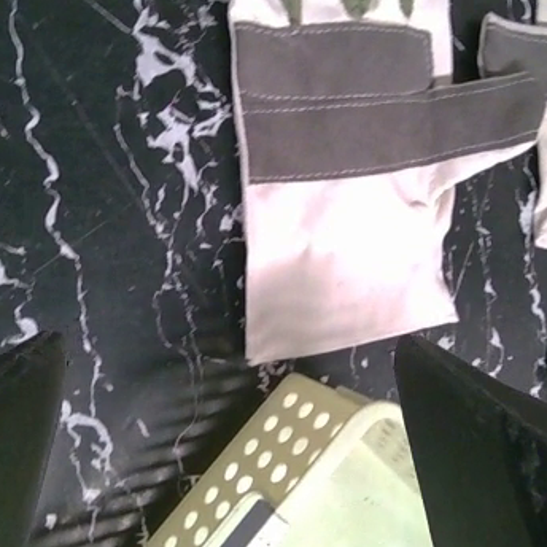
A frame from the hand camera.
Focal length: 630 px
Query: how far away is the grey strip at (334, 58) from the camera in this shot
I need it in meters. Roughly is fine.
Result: 0.31 m
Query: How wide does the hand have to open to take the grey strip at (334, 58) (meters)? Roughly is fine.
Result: 0.03 m
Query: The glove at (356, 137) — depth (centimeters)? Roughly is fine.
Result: 31 cm
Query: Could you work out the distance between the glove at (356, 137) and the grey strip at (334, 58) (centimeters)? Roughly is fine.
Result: 4 cm
